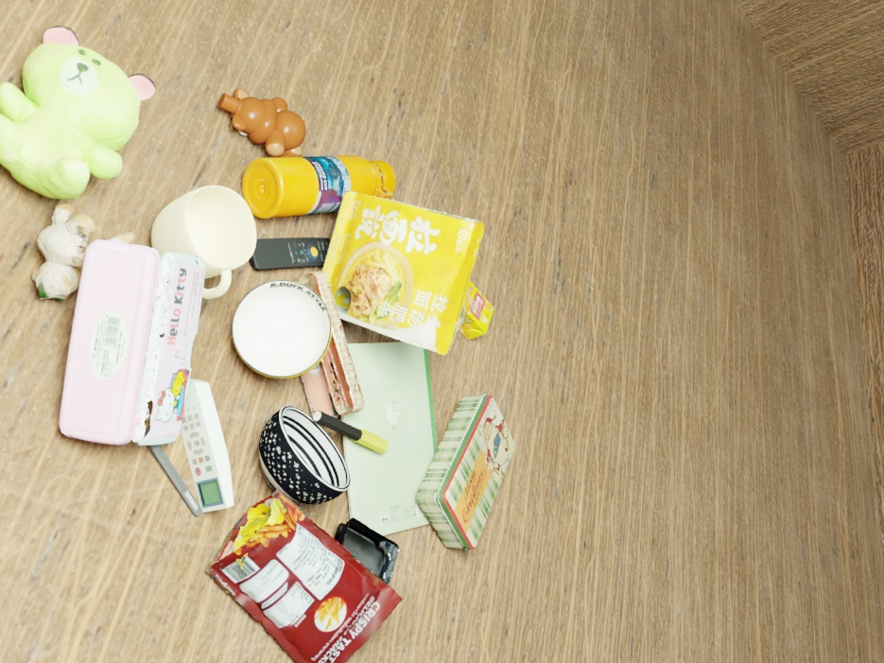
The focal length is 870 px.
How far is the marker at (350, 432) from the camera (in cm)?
107.7
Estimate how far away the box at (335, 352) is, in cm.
108.4
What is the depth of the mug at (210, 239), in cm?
98.1
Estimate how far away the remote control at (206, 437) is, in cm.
94.9
